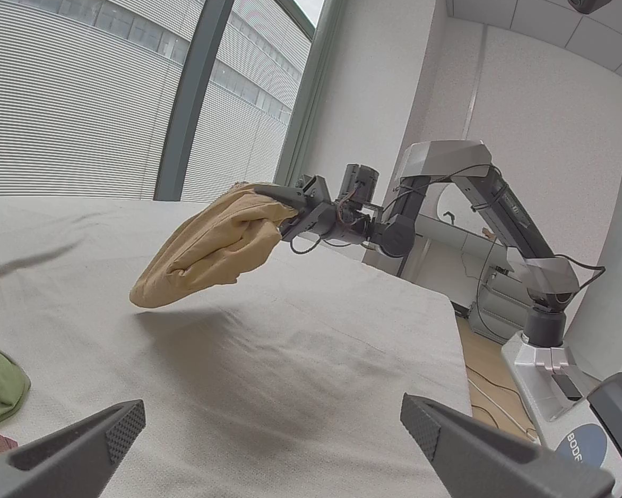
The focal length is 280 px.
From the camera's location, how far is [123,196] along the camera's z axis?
3.947 ft

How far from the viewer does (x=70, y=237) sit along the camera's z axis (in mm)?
522

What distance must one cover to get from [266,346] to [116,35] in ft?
4.75

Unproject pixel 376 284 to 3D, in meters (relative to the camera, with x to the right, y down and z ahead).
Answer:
(0.242, 0.128, 1.015)

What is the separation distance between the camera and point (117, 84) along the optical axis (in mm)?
966

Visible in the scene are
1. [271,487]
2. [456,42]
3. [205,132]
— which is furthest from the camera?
[456,42]

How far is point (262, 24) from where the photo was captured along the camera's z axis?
157.7 cm

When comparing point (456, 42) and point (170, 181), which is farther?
point (456, 42)

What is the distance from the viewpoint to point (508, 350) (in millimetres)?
503

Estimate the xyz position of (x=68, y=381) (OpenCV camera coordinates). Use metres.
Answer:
(-0.261, 0.145, 0.208)

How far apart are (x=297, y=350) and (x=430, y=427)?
39.6 centimetres

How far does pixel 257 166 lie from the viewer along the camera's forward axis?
6.697 feet

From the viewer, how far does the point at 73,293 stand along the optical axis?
1.127 ft

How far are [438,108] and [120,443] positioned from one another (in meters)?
3.15

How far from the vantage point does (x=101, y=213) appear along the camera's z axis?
78.5cm

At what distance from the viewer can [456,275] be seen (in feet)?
8.57

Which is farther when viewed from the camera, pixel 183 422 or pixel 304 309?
pixel 304 309

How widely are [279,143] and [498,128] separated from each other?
6.961 ft

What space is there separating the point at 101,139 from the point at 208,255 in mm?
1204

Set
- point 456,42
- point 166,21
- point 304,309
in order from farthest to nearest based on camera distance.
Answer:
point 456,42 → point 166,21 → point 304,309

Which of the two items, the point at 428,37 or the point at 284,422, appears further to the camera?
the point at 428,37

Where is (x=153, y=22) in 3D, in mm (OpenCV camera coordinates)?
(-726, -1149, 995)

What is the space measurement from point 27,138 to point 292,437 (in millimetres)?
1318
